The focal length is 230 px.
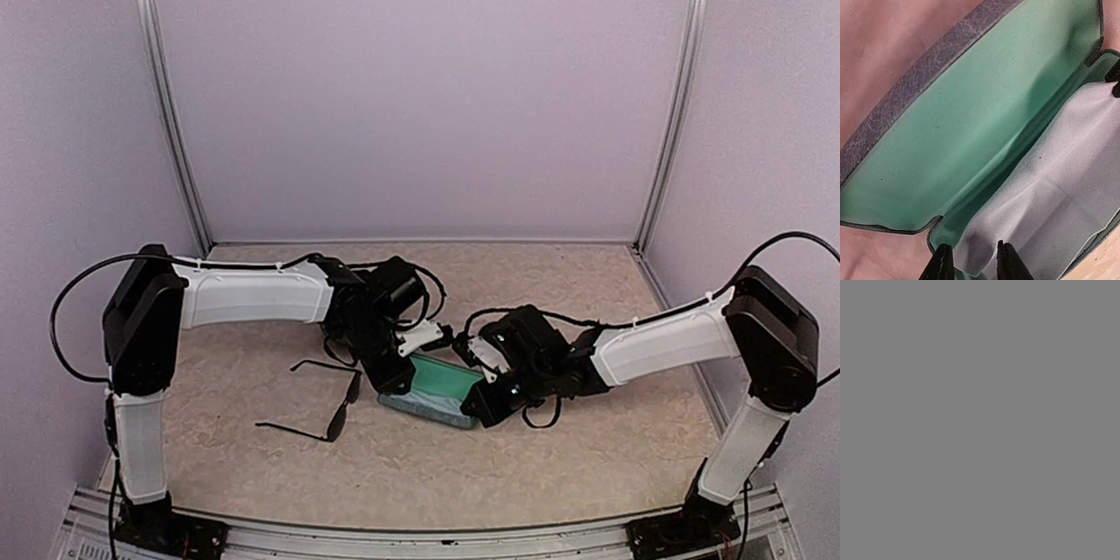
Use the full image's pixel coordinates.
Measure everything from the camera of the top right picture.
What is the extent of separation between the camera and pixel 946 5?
0.391ft

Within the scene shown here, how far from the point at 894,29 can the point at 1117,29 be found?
0.148m

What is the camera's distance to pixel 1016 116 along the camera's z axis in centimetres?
11.8

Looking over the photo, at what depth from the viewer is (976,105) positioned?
0.102 m

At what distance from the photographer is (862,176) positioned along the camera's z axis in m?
0.079

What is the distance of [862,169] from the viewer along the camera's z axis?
77 mm

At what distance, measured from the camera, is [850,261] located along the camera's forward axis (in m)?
0.138

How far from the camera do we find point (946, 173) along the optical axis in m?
0.115

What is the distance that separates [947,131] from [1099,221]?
8.1 cm

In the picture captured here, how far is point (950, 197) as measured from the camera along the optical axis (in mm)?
123

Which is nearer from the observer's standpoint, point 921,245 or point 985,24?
point 985,24

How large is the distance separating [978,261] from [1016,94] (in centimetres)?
9.1

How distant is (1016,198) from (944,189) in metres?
0.039

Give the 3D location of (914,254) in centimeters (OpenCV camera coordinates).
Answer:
(-4.5, 7.9, 13.9)

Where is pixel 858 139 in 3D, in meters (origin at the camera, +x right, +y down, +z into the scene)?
(-0.044, 0.000, 0.074)

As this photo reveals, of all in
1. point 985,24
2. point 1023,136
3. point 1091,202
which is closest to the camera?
point 985,24

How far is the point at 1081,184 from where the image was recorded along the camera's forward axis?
104 millimetres

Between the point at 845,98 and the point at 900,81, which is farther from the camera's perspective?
the point at 845,98

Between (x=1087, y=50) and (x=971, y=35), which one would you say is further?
(x=1087, y=50)

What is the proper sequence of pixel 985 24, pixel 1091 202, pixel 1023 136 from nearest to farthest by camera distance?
1. pixel 985 24
2. pixel 1091 202
3. pixel 1023 136

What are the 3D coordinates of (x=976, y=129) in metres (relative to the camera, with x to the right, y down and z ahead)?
(-0.001, -0.005, 0.111)

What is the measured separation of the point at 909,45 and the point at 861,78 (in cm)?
3.5
